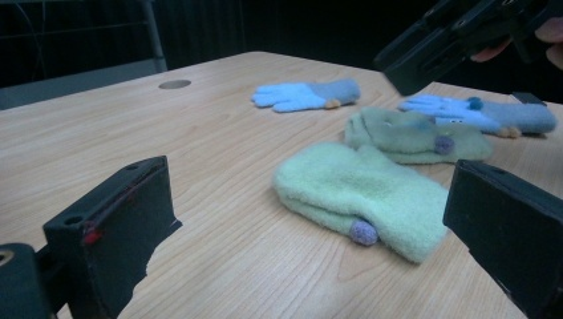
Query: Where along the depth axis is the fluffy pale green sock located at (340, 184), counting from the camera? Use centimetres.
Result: Looks like 18.3 centimetres.
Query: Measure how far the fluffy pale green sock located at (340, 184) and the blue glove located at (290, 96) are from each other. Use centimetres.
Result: About 20.1 centimetres.
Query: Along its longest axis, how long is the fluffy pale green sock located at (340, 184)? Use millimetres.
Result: Around 101 millimetres long.
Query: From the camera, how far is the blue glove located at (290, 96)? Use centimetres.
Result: Close to 35.9 centimetres.
